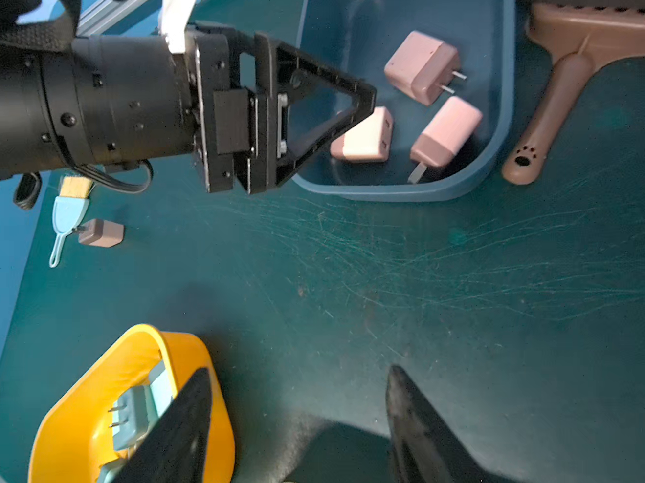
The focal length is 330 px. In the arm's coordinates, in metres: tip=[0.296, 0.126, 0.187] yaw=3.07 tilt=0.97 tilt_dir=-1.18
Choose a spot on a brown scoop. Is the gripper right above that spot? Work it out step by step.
Brown scoop: pixel (573, 70)
Spot straight below the gripper: (427, 365)
Offset right in the image ≈ 0.122 m
Offset up in the image ≈ 0.177 m
Image right, in the arm's axes = (cos(yaw), sin(yaw)) = (cos(3.07), sin(3.07)) = (-0.997, 0.072)
Image up, in the arm's axes = (-sin(yaw), cos(yaw)) = (-0.072, -0.997)
Move = offset right × image right + offset up × image up = 0.122 × (-0.997, 0.072) + 0.177 × (-0.072, -0.997) = (-0.134, -0.168) m
New position = tip + move = (0.296, 0.126) + (-0.134, -0.168) = (0.162, -0.042) m
Distance to move = √((-0.134)² + (-0.168)²) = 0.215 m
Lined up (within 0.02 m)? 0.215 ≥ 0.02, so no
